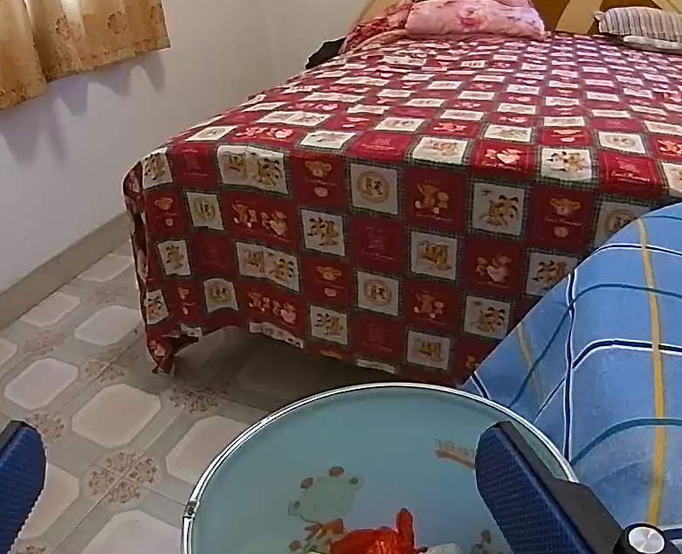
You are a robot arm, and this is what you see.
**Depth of the spot at pixel (26, 336) from the viewer? Use cm. Tell me briefly.**
Somewhere near 145.8 centimeters.

**Depth comparison between the spot at pixel (213, 84) and the spot at pixel (297, 526): which is farther? Tell me briefly.**
The spot at pixel (213, 84) is farther.

**As seen in the photo, which lies farther from the camera: the spot at pixel (8, 460) or the spot at pixel (409, 324)? Tell me briefly.**
The spot at pixel (409, 324) is farther.

**Are the camera and the spot at pixel (664, 262) more than 30 centimeters apart? Write 1 for yes and 0 for no.**
1

**From the camera, how far is the spot at pixel (334, 151)? Use cm. Tell me briefly.**
It's about 84.0 centimeters away.

